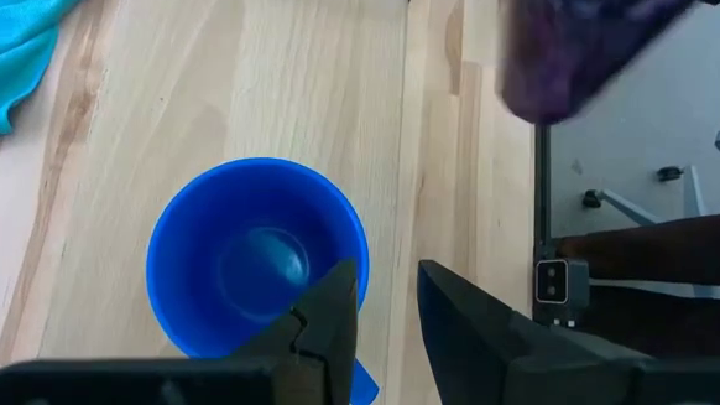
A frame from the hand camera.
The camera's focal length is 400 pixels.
Question: Measured only along the gripper's pointing direction, how far away from the fingertips is the bright blue mug near <256, 258>?
Answer: Close to 4.6 in.

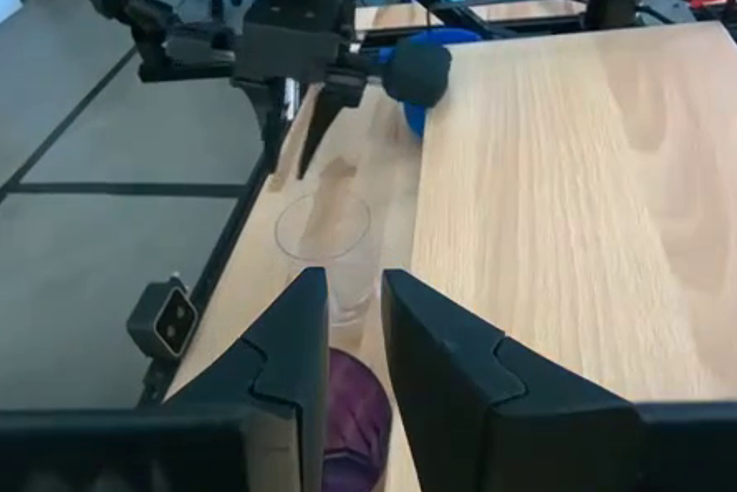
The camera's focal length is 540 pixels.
Question: Measured only along the gripper's pointing direction, how far away from the fingertips is the purple cup near <350, 390>?
Answer: Close to 4.9 in.

